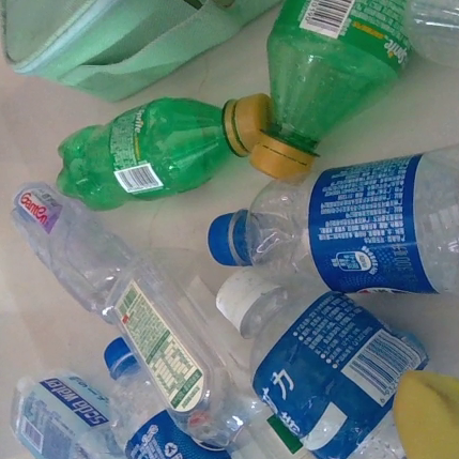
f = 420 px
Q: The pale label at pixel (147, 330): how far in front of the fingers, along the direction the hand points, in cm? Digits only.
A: 11.8
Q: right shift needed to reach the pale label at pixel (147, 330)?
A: nope
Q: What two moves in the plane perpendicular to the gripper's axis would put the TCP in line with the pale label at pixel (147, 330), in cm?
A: 2.2 left, then 7.8 down
